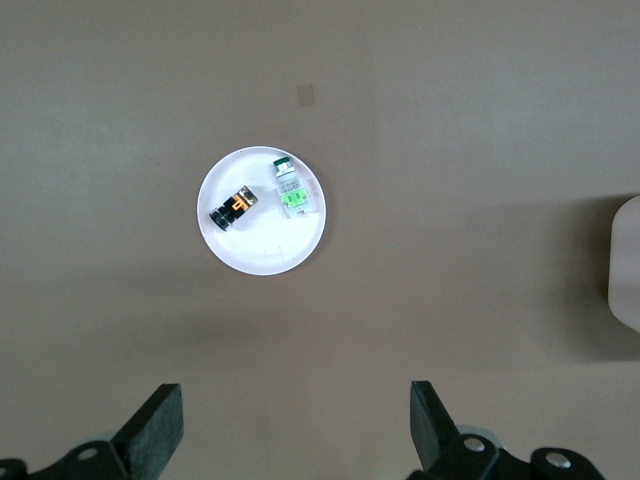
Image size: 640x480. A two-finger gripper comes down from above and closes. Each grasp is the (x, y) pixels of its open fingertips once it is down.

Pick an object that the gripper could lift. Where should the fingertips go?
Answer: [[279, 256], [287, 276]]

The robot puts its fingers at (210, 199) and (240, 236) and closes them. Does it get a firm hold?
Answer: Yes

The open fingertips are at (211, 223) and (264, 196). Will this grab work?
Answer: Yes

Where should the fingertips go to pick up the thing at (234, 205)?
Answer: [[226, 194], [248, 221]]

